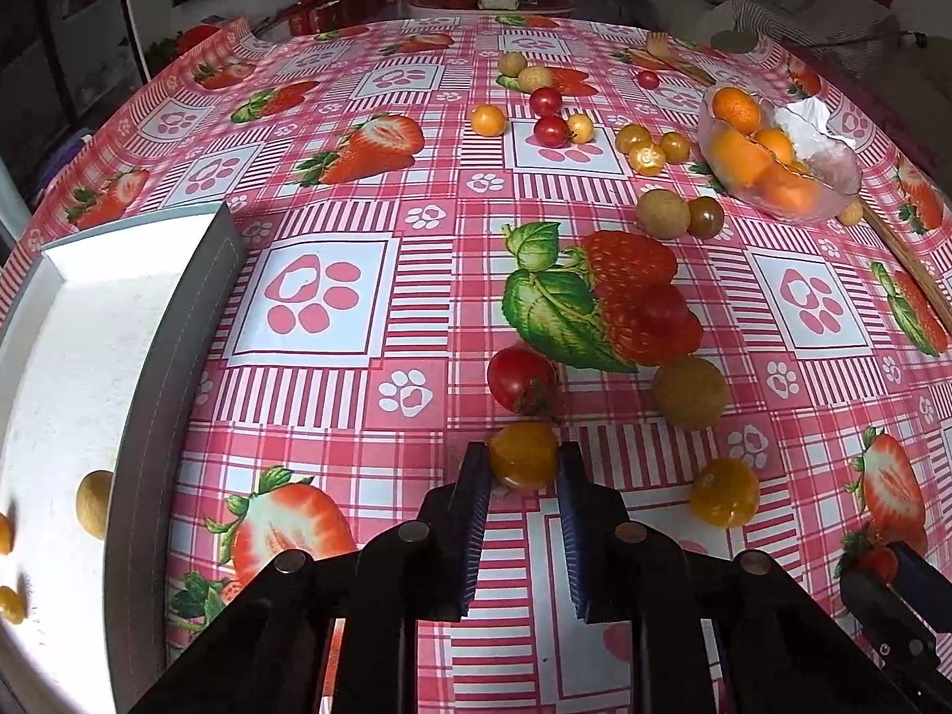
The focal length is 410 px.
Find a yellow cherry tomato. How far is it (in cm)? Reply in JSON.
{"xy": [523, 455], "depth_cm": 11.1}
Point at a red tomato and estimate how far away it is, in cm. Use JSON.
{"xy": [521, 378], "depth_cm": 12.6}
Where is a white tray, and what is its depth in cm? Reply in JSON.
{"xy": [176, 320], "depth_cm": 11.5}
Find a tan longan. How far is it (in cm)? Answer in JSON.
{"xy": [689, 392], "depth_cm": 12.7}
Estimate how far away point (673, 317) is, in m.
0.151
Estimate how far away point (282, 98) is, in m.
0.274
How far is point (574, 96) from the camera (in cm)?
27.9
